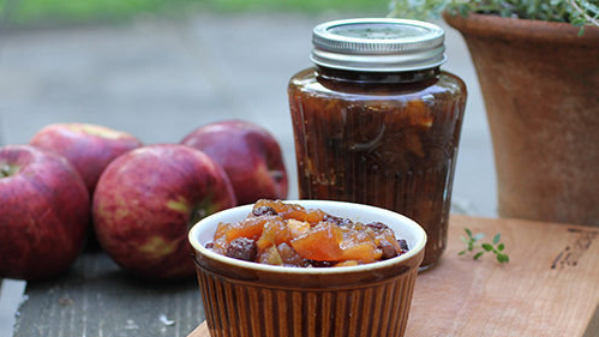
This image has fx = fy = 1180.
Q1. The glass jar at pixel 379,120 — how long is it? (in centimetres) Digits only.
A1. 14.0

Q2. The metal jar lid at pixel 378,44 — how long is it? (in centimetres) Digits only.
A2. 7.0

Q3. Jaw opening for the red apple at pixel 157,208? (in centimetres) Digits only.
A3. 8.1

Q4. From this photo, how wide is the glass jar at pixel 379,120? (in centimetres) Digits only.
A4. 9.7

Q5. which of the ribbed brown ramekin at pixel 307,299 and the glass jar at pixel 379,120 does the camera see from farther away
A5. glass jar

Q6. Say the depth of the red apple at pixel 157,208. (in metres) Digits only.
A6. 0.677

